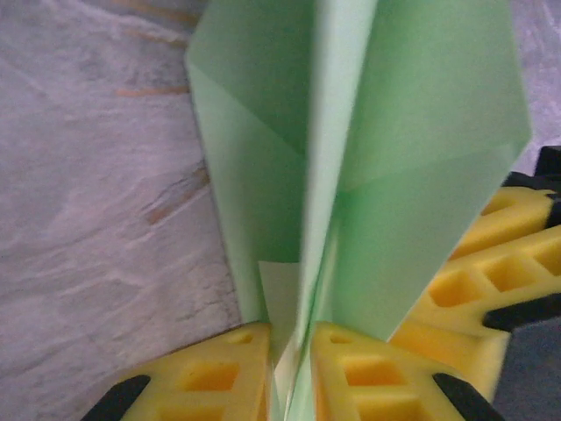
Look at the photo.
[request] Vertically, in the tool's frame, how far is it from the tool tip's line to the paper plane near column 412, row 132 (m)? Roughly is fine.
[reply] Target offset 0.06m up.
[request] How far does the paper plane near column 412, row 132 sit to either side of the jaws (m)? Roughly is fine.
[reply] 0.02m right or so.
